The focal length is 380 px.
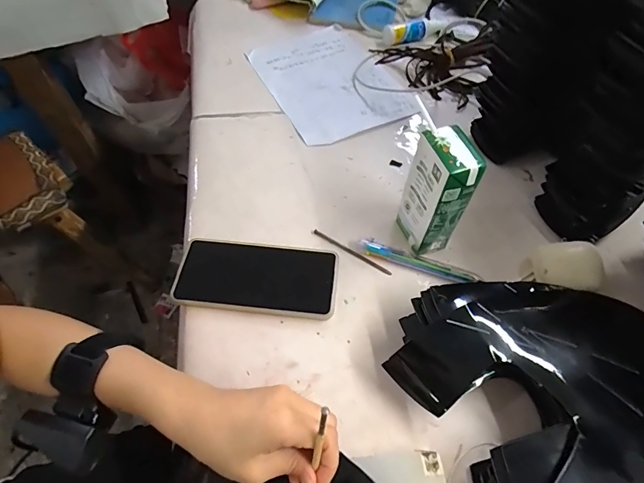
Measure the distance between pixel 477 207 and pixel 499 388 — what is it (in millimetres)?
203

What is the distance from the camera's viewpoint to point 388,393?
1.110ft

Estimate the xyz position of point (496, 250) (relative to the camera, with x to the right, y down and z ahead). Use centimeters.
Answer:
(19.9, 1.1, 42.9)

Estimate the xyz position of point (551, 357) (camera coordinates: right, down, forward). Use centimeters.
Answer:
(18.3, 9.3, 30.1)

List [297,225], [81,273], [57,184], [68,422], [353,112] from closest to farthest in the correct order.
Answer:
[68,422]
[297,225]
[353,112]
[57,184]
[81,273]

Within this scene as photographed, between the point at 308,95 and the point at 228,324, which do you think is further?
the point at 308,95

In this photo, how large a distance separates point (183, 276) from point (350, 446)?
22.5 cm

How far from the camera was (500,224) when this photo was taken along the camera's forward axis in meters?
0.442

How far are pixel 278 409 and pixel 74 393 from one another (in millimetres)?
162

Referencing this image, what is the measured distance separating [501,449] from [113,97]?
104.4 centimetres

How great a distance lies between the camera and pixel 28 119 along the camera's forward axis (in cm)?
104.8

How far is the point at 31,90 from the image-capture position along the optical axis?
0.827m

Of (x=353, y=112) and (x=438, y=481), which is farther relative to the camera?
(x=353, y=112)

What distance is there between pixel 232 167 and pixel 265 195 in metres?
0.069

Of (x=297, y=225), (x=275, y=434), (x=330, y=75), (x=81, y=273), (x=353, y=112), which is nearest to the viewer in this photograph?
(x=275, y=434)

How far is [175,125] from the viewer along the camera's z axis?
990mm

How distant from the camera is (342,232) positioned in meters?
0.433

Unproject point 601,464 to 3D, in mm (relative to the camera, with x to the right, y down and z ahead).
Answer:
(196, 156, 263)

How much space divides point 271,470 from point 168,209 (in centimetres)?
109.6

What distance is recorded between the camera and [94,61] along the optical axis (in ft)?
3.115

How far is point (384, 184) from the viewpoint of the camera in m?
0.469

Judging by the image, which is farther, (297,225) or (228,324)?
(297,225)

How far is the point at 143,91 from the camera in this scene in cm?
99.9
